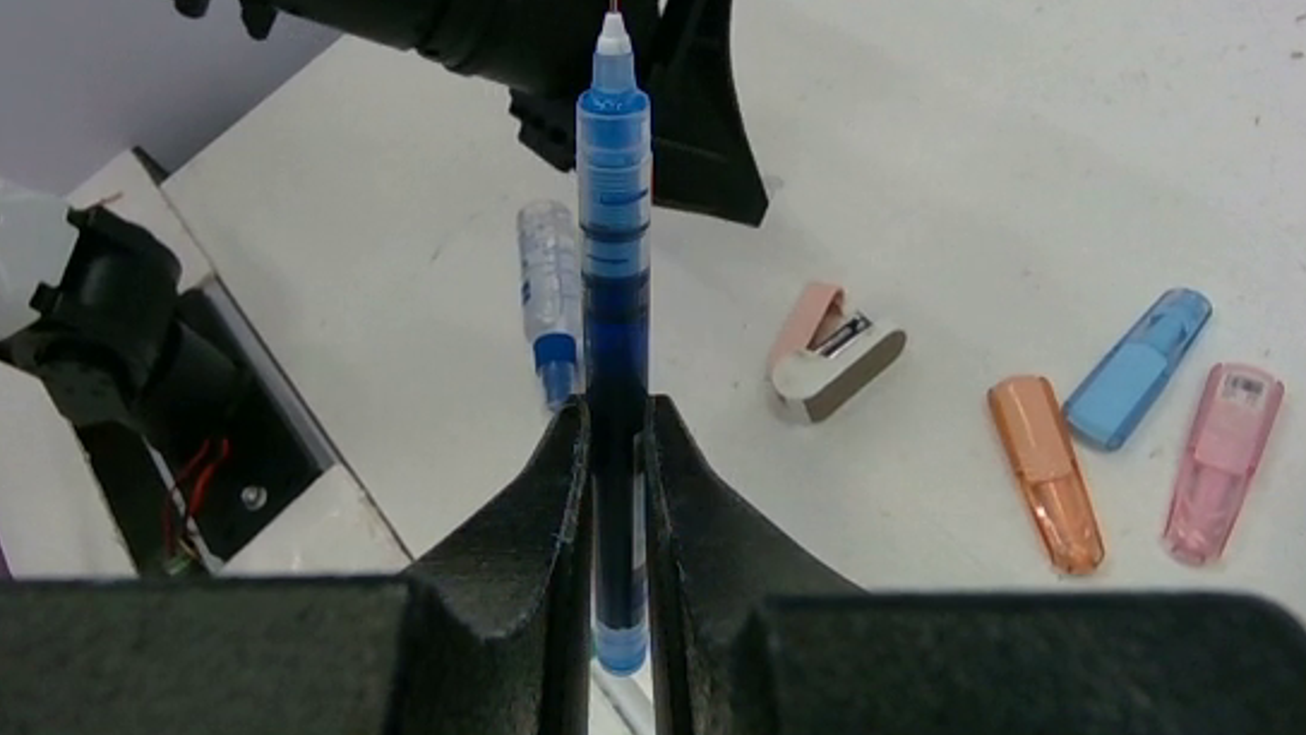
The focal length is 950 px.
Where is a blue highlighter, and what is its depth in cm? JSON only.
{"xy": [1122, 387], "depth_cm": 39.5}
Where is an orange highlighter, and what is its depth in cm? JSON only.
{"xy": [1026, 409], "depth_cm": 40.2}
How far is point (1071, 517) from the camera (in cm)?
37.4
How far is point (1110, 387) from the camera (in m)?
0.396
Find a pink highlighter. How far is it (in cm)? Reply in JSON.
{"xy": [1239, 409], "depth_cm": 37.5}
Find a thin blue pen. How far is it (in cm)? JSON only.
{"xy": [615, 157], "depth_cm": 11.8}
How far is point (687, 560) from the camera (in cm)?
8.6
